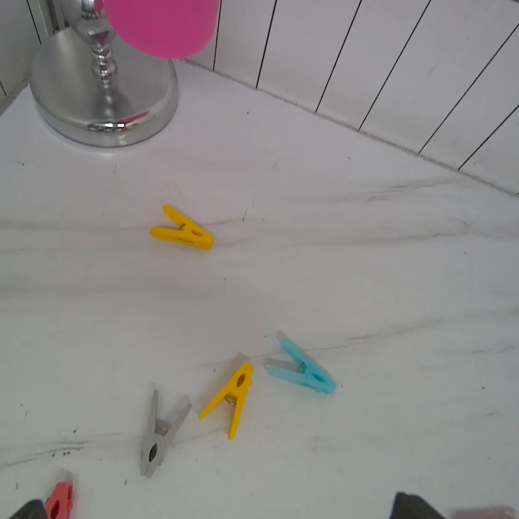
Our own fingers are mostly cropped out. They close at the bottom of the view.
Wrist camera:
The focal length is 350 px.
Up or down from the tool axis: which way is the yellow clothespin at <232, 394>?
down

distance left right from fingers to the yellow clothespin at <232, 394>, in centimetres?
1.7 centimetres to the right

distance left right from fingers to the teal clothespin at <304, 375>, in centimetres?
7.6 centimetres to the right

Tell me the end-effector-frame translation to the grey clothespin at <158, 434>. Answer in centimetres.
3.7 centimetres to the left; 10.2 centimetres down; 12.8 centimetres forward

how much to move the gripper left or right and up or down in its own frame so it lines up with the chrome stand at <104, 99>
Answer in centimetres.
10.6 centimetres to the left; 10.6 centimetres up

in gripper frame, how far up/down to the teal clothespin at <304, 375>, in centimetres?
8.4 centimetres down

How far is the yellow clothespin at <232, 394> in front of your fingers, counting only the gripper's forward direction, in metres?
0.154 metres

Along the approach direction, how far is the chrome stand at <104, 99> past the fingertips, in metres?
0.343 metres

